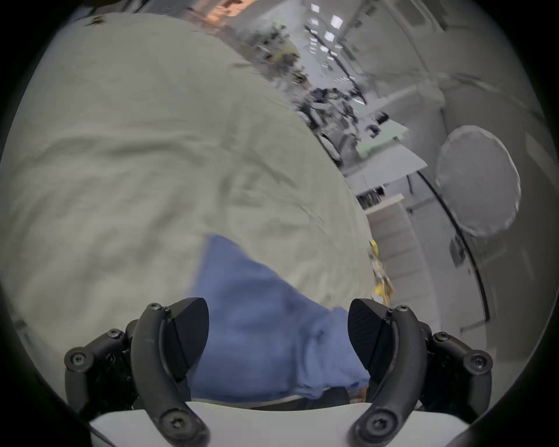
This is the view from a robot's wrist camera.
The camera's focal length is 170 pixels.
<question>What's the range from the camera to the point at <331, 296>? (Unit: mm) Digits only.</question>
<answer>314</answer>
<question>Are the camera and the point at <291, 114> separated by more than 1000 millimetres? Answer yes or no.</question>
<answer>No</answer>
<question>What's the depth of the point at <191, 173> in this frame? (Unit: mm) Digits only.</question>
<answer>160</answer>
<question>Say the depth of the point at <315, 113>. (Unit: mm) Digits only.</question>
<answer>3278</answer>
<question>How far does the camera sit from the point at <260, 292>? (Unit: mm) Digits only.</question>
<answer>175</answer>
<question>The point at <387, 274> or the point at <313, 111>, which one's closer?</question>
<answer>point at <387, 274></answer>
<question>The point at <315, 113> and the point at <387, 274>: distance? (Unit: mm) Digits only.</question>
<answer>3763</answer>
